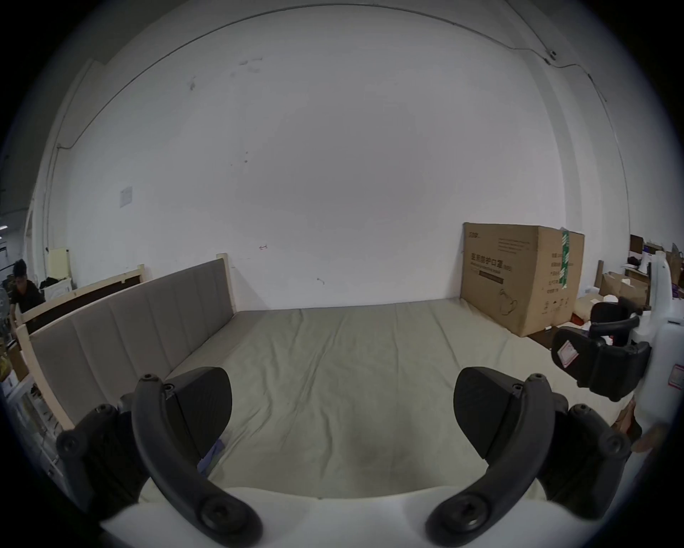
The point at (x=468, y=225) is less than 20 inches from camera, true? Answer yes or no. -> no
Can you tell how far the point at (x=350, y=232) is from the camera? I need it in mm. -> 1128 millimetres
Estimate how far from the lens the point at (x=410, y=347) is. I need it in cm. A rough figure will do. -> 73 centimetres
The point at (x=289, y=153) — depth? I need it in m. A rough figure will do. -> 1.02 metres
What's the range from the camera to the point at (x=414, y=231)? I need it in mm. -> 1133 millimetres
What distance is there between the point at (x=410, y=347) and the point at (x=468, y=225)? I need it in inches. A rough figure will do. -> 34 inches
